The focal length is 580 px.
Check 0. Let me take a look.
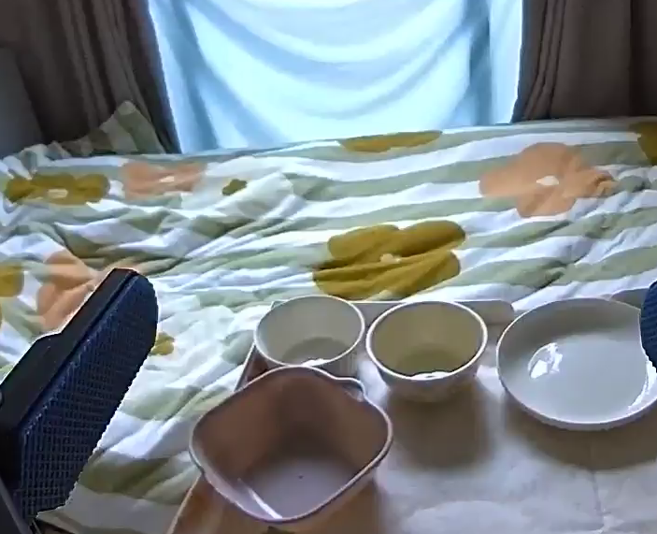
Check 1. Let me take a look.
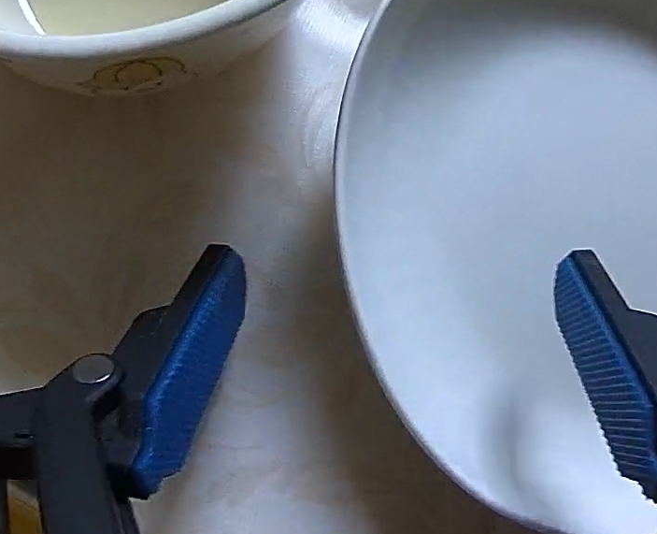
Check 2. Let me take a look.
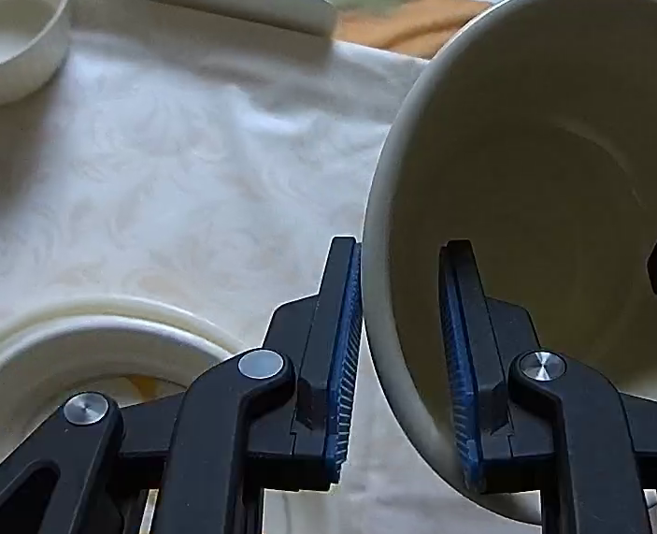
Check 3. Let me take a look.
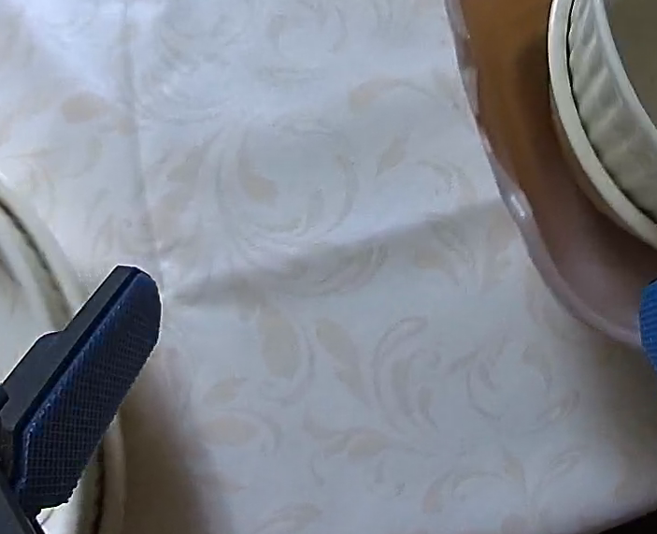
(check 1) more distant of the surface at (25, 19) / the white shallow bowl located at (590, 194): white shallow bowl located at (590, 194)
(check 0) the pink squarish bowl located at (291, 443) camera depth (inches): 20.5
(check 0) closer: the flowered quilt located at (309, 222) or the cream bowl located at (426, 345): cream bowl
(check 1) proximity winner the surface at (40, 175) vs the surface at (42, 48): surface at (42, 48)
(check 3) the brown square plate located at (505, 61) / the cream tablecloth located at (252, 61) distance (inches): 3.8
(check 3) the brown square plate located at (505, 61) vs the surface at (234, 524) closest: brown square plate located at (505, 61)
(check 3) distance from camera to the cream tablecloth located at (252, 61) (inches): 7.6
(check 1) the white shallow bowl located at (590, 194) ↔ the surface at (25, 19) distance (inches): 6.0
